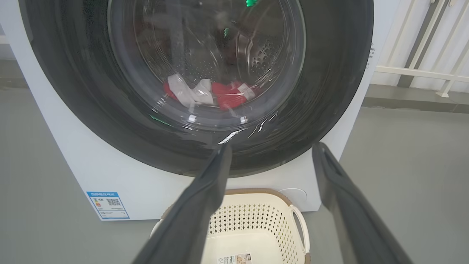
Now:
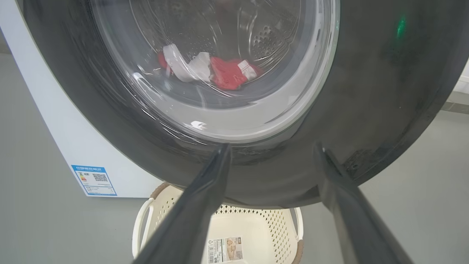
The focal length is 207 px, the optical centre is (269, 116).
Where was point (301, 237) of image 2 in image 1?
[307, 250]
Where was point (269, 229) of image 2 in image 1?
[277, 244]
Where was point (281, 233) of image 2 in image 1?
[290, 247]
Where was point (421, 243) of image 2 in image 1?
[433, 250]
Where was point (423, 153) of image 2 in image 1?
[429, 157]
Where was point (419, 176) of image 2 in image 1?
[427, 180]
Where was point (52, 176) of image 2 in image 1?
[68, 202]
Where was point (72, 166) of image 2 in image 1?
[88, 193]
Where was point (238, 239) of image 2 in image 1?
[247, 255]
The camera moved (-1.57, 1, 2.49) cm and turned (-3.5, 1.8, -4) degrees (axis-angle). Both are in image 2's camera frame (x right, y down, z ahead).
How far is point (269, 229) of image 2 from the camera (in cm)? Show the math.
In image 1: (277, 244)
Lens distortion: small
Corrected for the turn = (277, 244) rotated by (3.5, -1.8, 4) degrees = (262, 227)
Disparity in x = 262 - 269 = -7 px, too small to triangulate
Depth by eye ≈ 52.0 cm
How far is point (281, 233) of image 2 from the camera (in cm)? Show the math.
In image 1: (290, 247)
Lens distortion: small
Corrected for the turn = (290, 247) rotated by (3.5, -1.8, 4) degrees = (274, 231)
Disparity in x = 274 - 281 = -7 px, too small to triangulate
Depth by eye ≈ 46.3 cm
